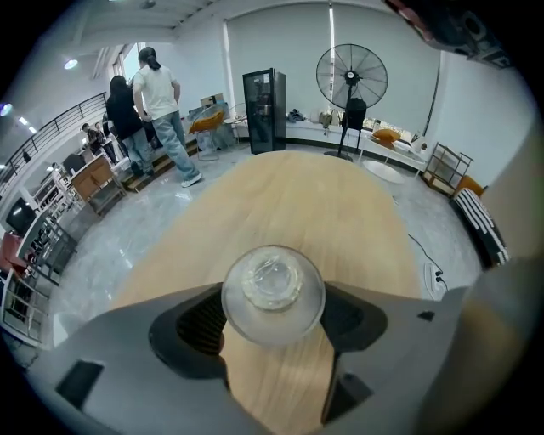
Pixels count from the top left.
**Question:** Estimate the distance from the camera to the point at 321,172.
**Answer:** Approx. 0.39 m.

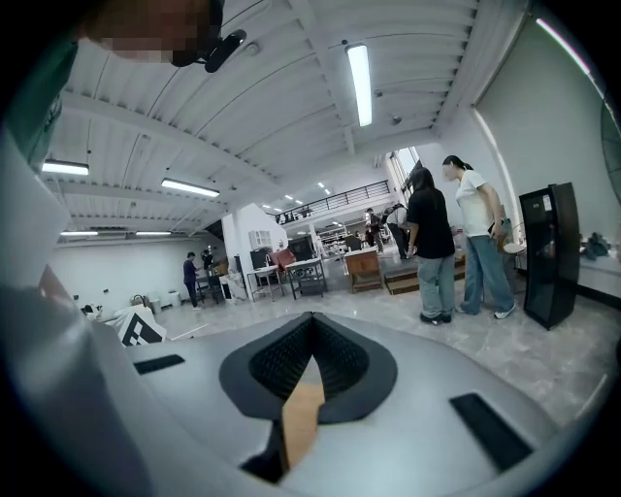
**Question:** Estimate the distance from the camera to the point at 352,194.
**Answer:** Approx. 5.08 m.

